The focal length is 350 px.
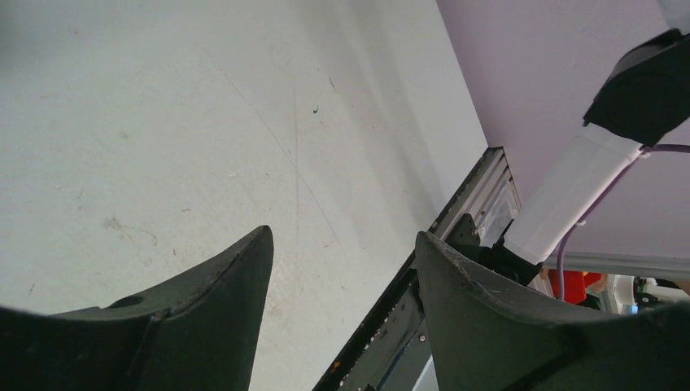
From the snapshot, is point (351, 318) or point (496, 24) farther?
point (496, 24)

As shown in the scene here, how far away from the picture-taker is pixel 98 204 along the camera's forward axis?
0.27m

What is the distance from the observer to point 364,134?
46.8 centimetres

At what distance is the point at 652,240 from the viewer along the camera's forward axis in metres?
0.68

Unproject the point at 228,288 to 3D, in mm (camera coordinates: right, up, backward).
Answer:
(-32, -25, -94)

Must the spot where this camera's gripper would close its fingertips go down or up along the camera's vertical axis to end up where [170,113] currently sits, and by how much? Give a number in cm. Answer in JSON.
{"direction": "up", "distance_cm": 9.1}

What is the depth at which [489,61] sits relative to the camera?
66.5cm

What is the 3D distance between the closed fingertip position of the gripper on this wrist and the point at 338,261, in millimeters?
284

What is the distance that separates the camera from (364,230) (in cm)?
45.9

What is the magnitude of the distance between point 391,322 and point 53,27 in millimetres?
466

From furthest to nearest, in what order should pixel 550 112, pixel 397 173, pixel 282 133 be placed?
pixel 550 112 → pixel 397 173 → pixel 282 133

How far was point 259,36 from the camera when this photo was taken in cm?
36.8

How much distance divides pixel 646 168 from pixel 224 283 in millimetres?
777

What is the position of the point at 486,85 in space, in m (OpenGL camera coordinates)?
(0.277, 0.221, -0.687)

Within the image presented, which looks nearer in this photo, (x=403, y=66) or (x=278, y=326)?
(x=278, y=326)

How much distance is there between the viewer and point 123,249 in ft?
0.90

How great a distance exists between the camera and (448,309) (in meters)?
0.10

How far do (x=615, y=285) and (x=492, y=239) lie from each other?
779 millimetres

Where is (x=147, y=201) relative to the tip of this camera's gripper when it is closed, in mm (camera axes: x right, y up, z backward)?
(-164, 14, -139)

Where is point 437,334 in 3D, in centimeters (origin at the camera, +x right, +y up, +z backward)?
(3.0, -4.5, -11.4)

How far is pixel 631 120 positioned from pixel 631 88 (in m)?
0.03

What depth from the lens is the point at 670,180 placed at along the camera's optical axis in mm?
607

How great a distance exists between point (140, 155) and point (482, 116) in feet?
2.11

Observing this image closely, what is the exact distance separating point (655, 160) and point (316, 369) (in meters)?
0.66

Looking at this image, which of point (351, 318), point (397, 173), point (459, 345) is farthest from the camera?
point (397, 173)

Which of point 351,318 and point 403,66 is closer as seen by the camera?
point 351,318

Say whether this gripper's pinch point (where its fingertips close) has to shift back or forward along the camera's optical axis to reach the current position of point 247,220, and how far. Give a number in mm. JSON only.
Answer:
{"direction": "forward", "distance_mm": 199}
